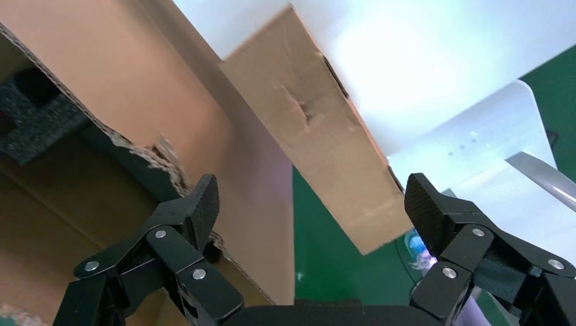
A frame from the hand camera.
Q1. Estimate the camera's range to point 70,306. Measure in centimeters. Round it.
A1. Depth: 8 cm.

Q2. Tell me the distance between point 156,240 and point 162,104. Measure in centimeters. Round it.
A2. 23 cm

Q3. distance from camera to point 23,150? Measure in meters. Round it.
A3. Around 0.39 m.

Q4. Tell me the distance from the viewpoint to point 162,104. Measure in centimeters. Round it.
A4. 30 cm or so.

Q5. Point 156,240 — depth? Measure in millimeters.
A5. I'd estimate 102 mm.

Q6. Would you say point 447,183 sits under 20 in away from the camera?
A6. No.

